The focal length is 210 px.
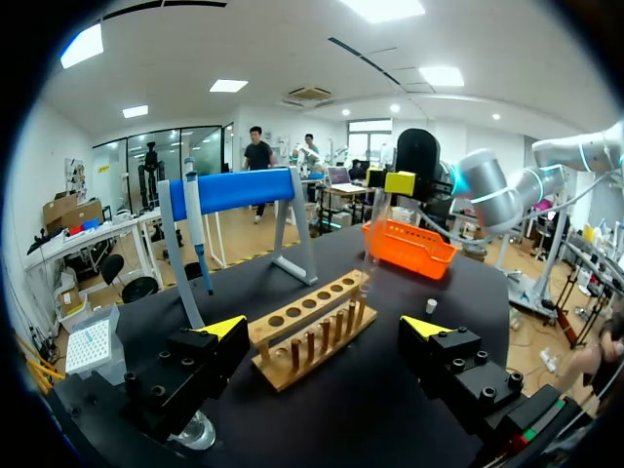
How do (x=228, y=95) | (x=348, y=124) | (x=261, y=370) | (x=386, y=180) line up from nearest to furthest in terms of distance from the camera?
(x=386, y=180) → (x=261, y=370) → (x=228, y=95) → (x=348, y=124)

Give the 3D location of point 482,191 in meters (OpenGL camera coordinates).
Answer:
(0.327, 0.108, -0.321)

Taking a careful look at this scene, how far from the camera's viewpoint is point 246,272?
0.536m

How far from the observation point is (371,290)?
481 millimetres

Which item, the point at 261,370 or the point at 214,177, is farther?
the point at 214,177

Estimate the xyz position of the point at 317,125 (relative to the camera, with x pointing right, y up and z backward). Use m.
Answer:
(-0.144, 3.440, -5.296)

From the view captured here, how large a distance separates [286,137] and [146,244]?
4091mm

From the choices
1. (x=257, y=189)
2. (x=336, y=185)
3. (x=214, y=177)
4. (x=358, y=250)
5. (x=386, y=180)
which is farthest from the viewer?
(x=336, y=185)

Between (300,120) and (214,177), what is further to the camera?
(300,120)

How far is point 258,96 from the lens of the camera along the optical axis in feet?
11.340

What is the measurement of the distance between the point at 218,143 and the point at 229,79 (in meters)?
2.946

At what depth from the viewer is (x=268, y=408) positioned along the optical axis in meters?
0.206

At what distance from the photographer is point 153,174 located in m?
2.075

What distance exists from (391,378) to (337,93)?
4652 millimetres

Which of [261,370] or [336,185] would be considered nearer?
[261,370]

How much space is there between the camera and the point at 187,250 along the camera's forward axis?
2422 millimetres

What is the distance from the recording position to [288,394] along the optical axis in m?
0.231

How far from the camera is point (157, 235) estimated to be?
2376 mm

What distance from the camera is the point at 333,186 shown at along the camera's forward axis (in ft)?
7.342

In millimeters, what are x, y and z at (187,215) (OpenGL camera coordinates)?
(-215, 45, -278)

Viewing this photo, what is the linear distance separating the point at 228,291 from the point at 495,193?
62.9 centimetres

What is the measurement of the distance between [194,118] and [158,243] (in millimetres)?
3739

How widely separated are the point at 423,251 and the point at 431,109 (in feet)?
15.335
